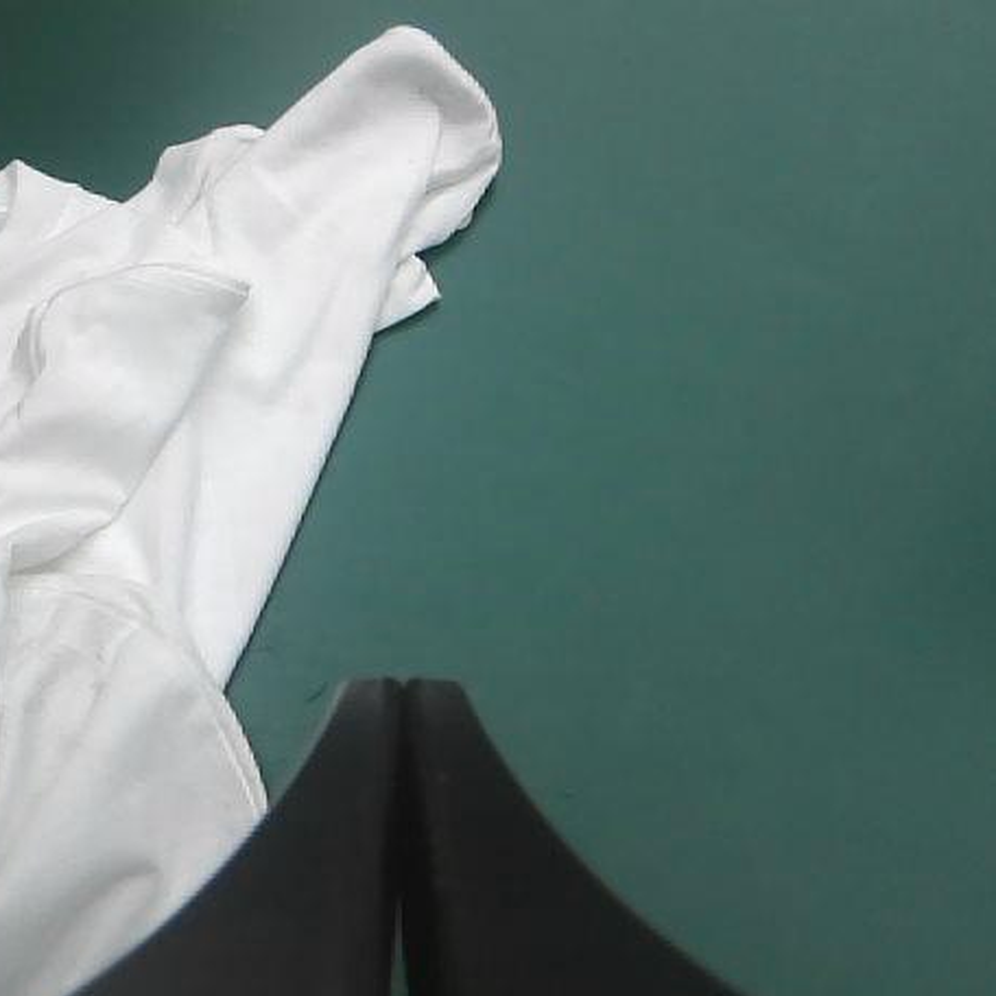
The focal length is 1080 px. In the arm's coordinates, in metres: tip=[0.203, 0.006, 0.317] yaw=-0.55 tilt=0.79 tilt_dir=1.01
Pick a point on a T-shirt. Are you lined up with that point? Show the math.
T-shirt: pixel (20, 549)
Spot straight below the gripper: (374, 891)
Gap right in the picture ~ -0.122 m
Gap up in the picture ~ 0.103 m
Picture right, in the arm's axes = (cos(yaw), sin(yaw)) = (cos(-0.55), sin(-0.55)) = (0.853, -0.523)
Picture up, in the arm's axes = (-sin(yaw), cos(yaw)) = (0.523, 0.853)
Move = gap right * picture right + gap up * picture up = -0.122 * (0.853, -0.523) + 0.103 * (0.523, 0.853) = (-0.050, 0.152) m
Goal = tip + move = (0.203, 0.006) + (-0.050, 0.152) = (0.153, 0.158) m
Distance to move = sqrt((-0.050)**2 + 0.152**2) = 0.160 m
Lined up (within 0.02 m)? 0.160 >= 0.02, so no
